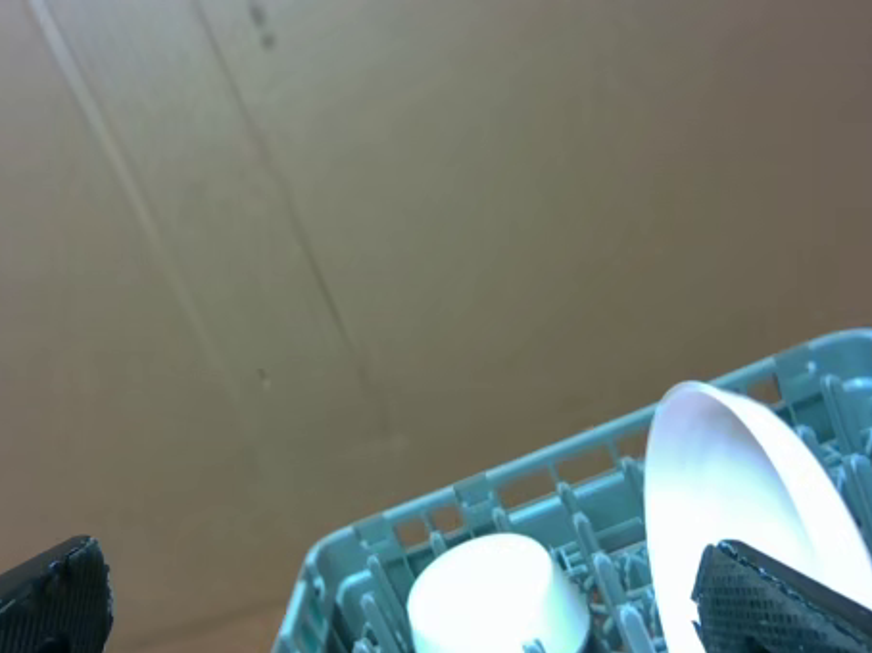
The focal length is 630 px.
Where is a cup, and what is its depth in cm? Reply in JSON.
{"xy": [496, 602], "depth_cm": 36.9}
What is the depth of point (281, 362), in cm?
63.6
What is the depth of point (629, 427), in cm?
50.3
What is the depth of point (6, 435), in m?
0.698
